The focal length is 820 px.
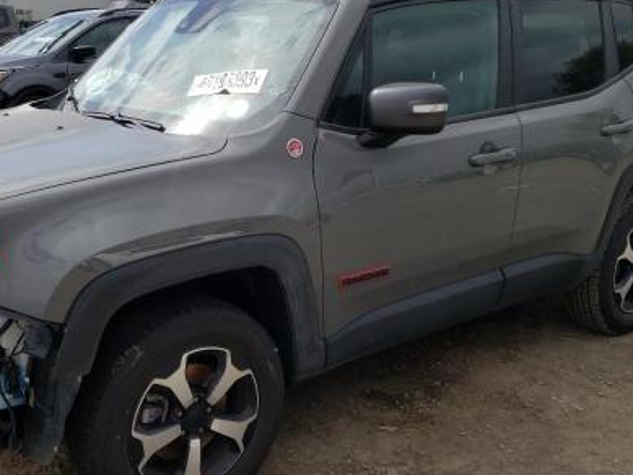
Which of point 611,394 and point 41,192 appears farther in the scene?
point 611,394

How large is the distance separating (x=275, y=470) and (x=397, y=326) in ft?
2.45

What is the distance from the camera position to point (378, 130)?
2.98 m

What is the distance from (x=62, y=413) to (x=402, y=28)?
196 cm

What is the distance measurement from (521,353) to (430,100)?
196cm

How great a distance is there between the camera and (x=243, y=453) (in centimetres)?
291

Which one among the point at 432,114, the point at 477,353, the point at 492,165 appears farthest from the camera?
the point at 477,353

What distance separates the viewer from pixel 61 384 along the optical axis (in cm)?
237

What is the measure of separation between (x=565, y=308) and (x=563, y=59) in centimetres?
141

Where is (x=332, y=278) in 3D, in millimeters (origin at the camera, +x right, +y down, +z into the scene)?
(58, 152, 3012)

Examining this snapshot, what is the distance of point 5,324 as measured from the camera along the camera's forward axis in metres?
2.37

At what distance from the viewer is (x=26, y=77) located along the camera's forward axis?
9.23 metres

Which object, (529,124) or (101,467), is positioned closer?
(101,467)

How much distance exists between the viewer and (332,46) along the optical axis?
3.03m

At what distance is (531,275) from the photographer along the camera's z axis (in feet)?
12.7

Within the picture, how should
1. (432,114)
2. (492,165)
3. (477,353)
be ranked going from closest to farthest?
(432,114) < (492,165) < (477,353)

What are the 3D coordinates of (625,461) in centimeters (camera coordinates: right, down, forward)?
(123, 89, 338)

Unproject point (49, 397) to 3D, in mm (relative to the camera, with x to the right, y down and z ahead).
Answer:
(-793, 477, 2379)

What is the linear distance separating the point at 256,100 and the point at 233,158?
1.05 feet

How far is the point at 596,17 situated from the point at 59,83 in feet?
22.7

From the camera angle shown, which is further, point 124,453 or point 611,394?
point 611,394

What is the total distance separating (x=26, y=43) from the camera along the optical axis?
10.3 metres

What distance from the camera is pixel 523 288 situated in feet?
12.7
